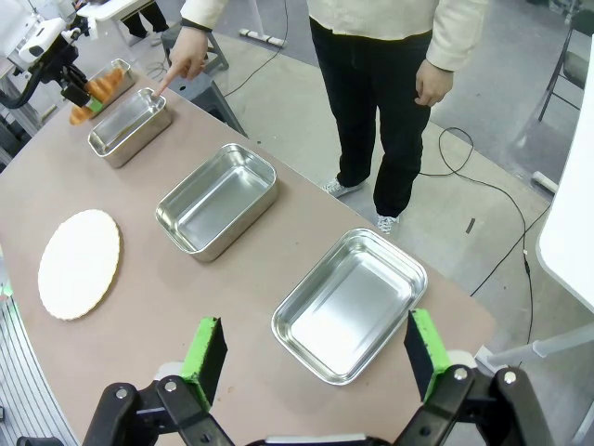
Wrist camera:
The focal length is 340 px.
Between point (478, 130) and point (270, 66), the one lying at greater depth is point (270, 66).
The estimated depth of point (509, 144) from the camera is 1.6 metres.
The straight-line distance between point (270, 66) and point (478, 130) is 1.4 metres.
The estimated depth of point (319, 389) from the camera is 0.4 metres.
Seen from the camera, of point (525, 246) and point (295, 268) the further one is point (525, 246).
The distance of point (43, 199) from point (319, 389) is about 0.8 metres.
